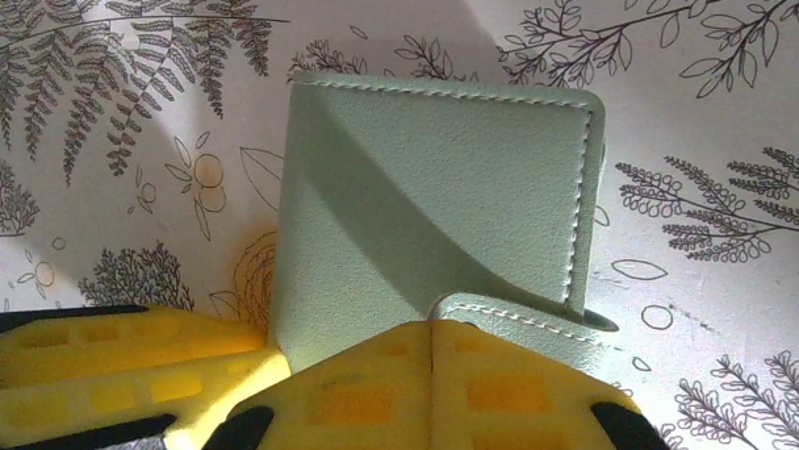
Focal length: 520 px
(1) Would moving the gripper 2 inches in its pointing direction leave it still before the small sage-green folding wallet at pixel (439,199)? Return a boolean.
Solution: false
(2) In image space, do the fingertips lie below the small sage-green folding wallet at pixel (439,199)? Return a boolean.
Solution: true
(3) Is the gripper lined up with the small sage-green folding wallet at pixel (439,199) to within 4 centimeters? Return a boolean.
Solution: true
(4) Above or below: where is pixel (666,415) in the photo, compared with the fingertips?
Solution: below
